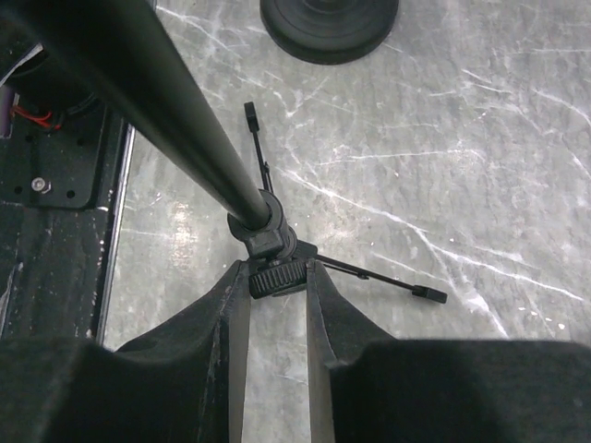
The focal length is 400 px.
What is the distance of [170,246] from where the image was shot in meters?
0.29

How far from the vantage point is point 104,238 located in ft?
0.96

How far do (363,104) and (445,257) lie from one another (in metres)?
0.13

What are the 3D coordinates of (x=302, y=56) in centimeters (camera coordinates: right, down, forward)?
(0.5, -12.9, 31.3)

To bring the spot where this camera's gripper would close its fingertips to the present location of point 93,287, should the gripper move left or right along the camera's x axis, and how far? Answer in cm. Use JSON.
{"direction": "left", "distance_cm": 14.0}

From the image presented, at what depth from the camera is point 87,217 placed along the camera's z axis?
29.6 centimetres

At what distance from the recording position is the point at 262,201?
0.389 feet

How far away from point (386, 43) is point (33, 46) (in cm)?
24.2

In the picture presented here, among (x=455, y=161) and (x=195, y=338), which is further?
(x=455, y=161)

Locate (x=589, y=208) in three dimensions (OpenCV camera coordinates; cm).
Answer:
(21.6, -1.0, 29.2)

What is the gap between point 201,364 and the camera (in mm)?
70

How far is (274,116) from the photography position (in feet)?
1.01

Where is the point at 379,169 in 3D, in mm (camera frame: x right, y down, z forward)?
(63, -39, 300)

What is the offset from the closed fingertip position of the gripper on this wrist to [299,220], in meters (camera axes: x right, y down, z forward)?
(0.009, -0.019, 0.145)

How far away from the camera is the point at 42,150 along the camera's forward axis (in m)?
0.30

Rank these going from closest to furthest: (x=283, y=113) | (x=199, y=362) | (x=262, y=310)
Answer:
(x=199, y=362) → (x=262, y=310) → (x=283, y=113)

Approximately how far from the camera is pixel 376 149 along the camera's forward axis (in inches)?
11.90

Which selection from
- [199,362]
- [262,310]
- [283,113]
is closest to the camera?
[199,362]

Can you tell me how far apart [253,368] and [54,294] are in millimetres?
154

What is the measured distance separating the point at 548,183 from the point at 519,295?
0.286 feet

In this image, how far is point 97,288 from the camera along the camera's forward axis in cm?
28.8

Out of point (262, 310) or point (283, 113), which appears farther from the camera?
point (283, 113)

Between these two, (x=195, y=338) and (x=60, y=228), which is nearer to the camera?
(x=195, y=338)

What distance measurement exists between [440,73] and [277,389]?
26.6 centimetres

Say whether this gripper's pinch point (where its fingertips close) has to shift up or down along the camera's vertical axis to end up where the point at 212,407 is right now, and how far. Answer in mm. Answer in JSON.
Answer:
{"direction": "down", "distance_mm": 19}

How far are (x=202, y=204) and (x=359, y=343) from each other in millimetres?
240

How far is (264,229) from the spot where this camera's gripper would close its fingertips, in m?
0.03
